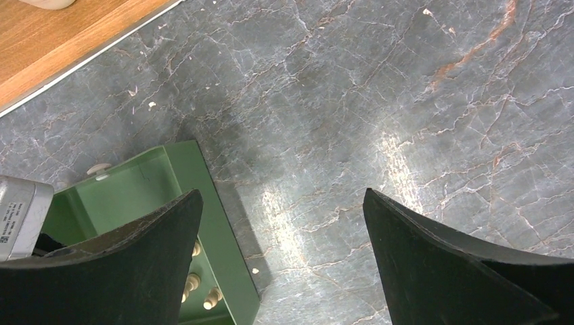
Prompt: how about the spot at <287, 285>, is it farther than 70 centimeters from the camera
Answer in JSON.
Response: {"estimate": false}

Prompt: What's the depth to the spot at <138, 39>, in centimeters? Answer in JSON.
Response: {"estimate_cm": 28.9}

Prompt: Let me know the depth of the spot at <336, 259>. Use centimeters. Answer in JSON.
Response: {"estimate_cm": 29.0}

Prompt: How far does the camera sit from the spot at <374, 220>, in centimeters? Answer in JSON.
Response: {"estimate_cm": 13.4}

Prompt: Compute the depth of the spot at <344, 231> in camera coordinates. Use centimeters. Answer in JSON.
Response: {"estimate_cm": 28.3}

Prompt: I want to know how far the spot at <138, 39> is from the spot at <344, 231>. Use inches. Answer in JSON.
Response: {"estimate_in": 11.0}

